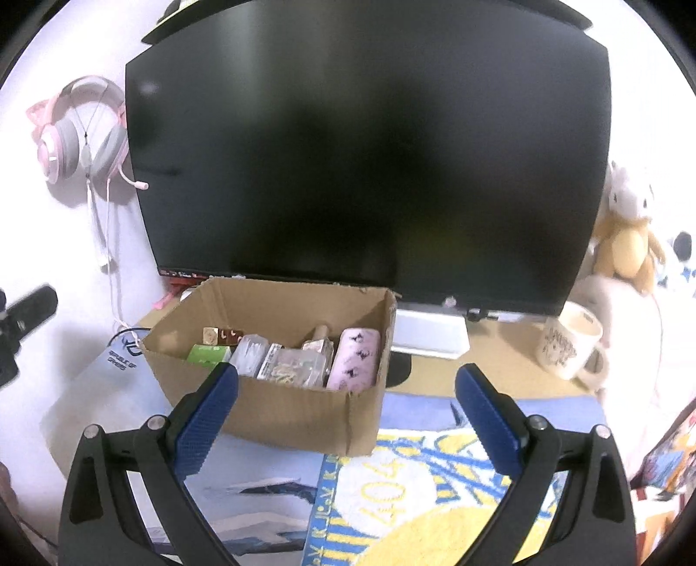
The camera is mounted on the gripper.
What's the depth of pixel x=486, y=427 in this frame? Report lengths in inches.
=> 2.9 in.
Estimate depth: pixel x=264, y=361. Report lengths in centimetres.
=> 26.3 cm.
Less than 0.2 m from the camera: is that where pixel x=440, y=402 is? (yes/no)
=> No.
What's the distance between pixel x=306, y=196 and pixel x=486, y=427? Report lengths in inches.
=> 9.8 in.
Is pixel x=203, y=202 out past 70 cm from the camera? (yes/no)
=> No.
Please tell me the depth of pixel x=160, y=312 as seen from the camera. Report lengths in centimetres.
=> 42.8 cm.
